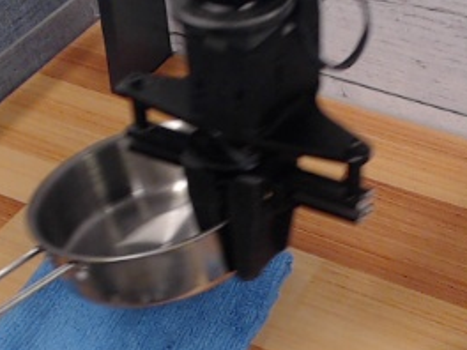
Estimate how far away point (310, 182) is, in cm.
37.9
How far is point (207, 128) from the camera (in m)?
0.374
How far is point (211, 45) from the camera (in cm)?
35.4
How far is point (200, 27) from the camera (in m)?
0.340
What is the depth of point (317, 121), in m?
0.376
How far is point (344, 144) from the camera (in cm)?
36.6
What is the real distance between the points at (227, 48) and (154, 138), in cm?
6.6
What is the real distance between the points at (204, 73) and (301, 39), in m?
0.037
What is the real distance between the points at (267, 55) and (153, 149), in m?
0.073
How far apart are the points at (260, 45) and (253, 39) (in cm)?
0.6
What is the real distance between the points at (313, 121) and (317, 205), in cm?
3.0
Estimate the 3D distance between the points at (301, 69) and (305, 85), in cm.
0.8
